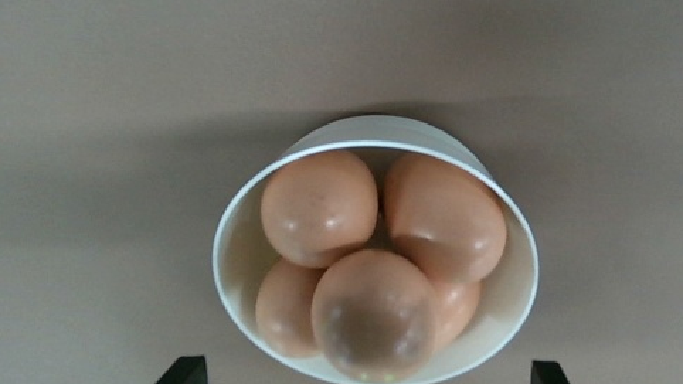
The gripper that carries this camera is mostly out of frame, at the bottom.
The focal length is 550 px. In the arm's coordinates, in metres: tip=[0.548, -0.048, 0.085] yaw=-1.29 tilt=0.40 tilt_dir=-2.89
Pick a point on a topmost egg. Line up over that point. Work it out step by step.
Topmost egg: at (371, 315)
Going straight down, the gripper lands at: (376, 336)
Offset right in the image: about -0.001 m
Offset up in the image: about 0.007 m
Image right, in the arm's axes = (cos(yaw), sin(yaw)) = (cos(-1.29), sin(-1.29)) = (0.277, -0.961)
Image up, in the arm's axes = (-sin(yaw), cos(yaw)) = (0.961, 0.277)
Move = offset right * image right + offset up * image up = -0.001 * (0.277, -0.961) + 0.007 * (0.961, 0.277) = (0.006, 0.003) m
Target = tip + move = (0.548, -0.048) + (0.006, 0.003) = (0.554, -0.045) m
Distance to move = sqrt(0.006^2 + 0.003^2) = 0.007 m
Already lined up (within 0.02 m)? 0.007 < 0.02, so yes
